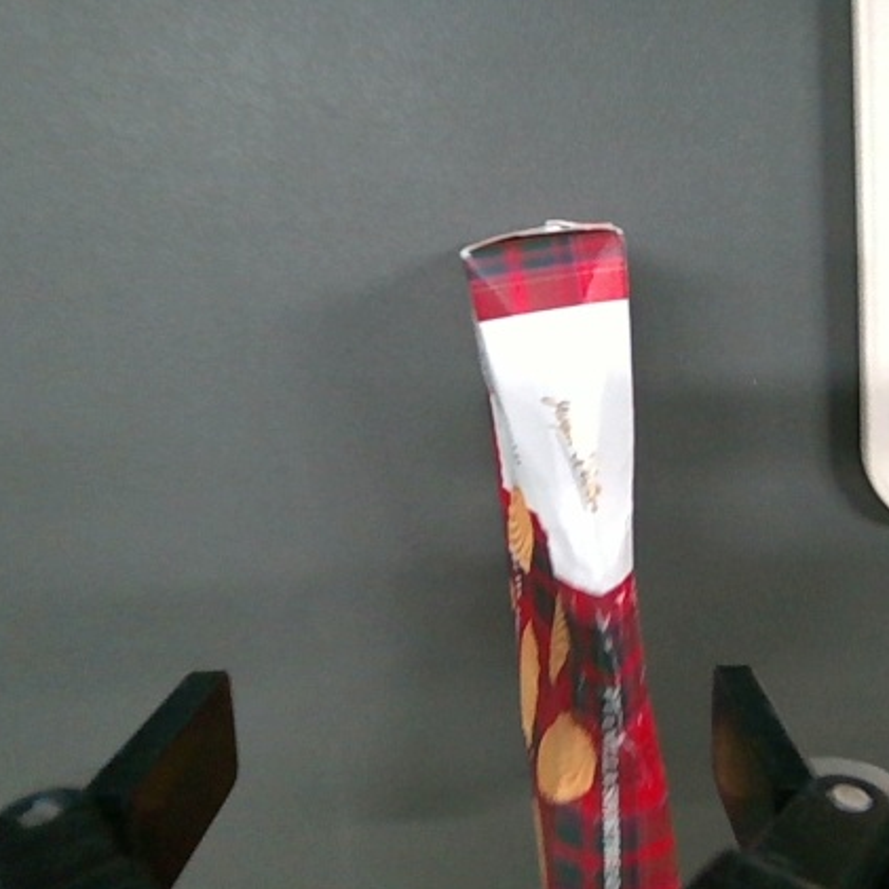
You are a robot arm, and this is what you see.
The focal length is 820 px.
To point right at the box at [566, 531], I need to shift 0.02 m right and 0.01 m up.
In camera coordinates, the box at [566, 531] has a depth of 0.21 m.
